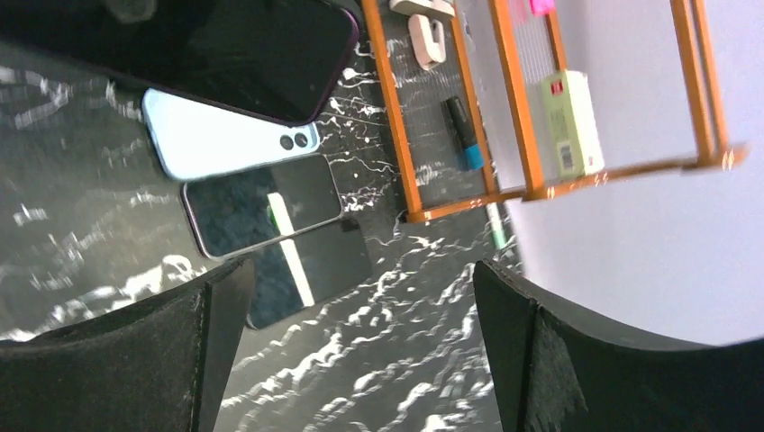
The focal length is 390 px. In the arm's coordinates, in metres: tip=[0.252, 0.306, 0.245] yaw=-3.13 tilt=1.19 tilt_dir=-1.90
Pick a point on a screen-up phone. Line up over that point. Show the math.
Screen-up phone: at (261, 202)
Where the gripper would land: (191, 284)
Offset right in the picture ≈ 0.052 m
Offset up in the picture ≈ 0.075 m
Picture right, in the arm's axes = (cos(yaw), sin(yaw)) = (cos(-3.13), sin(-3.13)) = (-1.000, -0.012)
Picture up, in the arm's axes = (-sin(yaw), cos(yaw)) = (0.012, -1.000)
Move = offset right * picture right + offset up * picture up = 0.052 * (-1.000, -0.012) + 0.075 * (0.012, -1.000) = (-0.051, -0.076) m
Goal = tip + move = (0.252, 0.306) + (-0.051, -0.076) = (0.201, 0.230) m
Distance to move = sqrt((-0.051)^2 + (-0.076)^2) = 0.092 m
Lined up already (within 0.02 m)? 0.092 >= 0.02, so no
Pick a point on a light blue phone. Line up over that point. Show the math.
Light blue phone: at (225, 135)
Where the gripper would land: (191, 284)
Offset right in the picture ≈ 0.015 m
Offset up in the picture ≈ 0.131 m
Picture right, in the arm's axes = (cos(yaw), sin(yaw)) = (cos(-3.13), sin(-3.13)) = (-1.000, -0.012)
Picture up, in the arm's axes = (-sin(yaw), cos(yaw)) = (0.012, -1.000)
Move = offset right * picture right + offset up * picture up = 0.015 * (-1.000, -0.012) + 0.131 * (0.012, -1.000) = (-0.013, -0.131) m
Goal = tip + move = (0.252, 0.306) + (-0.013, -0.131) = (0.239, 0.175) m
Distance to move = sqrt((-0.013)^2 + (-0.131)^2) = 0.132 m
Lined up already (within 0.02 m)? 0.132 >= 0.02, so no
